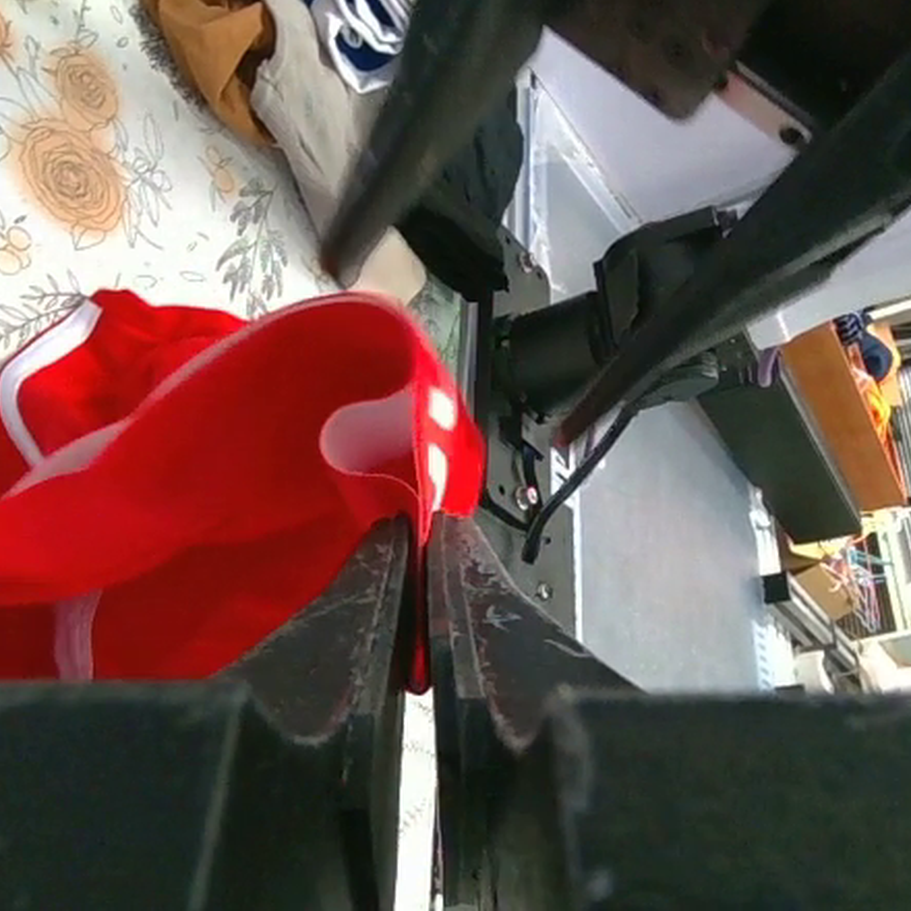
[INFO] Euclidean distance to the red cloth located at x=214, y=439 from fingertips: 4.6 cm.
